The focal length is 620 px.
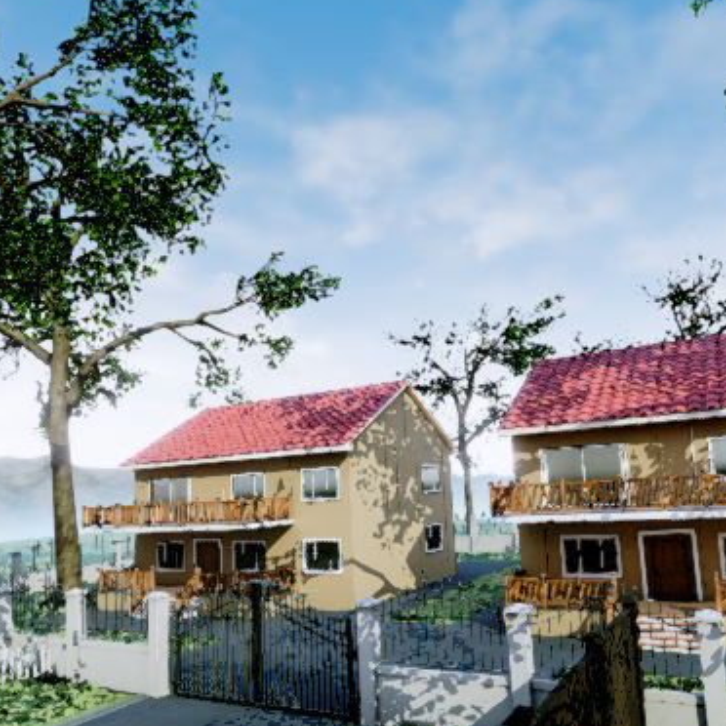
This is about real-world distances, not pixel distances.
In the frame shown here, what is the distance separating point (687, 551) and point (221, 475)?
20.2 meters

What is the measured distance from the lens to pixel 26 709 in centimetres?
1554

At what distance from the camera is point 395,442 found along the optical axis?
29353 millimetres

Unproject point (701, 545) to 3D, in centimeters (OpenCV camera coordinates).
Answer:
(1068, 578, 1822)

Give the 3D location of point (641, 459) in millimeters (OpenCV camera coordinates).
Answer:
(9256, 3250, 19624)

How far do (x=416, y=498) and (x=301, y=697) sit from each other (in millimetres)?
17135

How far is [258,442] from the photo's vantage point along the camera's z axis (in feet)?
95.0

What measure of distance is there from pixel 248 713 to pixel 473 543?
2987 centimetres

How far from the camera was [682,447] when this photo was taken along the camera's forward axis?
62.3 ft

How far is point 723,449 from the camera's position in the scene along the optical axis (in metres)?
18.4

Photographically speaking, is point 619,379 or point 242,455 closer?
point 619,379

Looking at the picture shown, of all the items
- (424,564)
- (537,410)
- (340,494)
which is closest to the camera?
(537,410)

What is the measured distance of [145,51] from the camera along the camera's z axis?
73.0 feet

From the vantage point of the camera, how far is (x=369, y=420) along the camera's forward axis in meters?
27.2

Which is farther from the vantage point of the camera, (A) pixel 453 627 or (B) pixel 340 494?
(B) pixel 340 494

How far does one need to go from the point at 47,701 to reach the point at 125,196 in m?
25.6

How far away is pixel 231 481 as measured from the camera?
95.7 feet

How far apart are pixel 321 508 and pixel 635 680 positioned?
17.8 metres

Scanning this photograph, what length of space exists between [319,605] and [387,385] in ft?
35.1

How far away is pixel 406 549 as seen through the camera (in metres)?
28.8

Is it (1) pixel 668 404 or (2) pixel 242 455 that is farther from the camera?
(2) pixel 242 455

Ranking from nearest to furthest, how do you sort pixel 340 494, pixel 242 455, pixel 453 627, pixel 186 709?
pixel 186 709 < pixel 453 627 < pixel 340 494 < pixel 242 455

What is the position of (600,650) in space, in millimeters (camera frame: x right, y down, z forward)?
(3142, 3819, 7677)
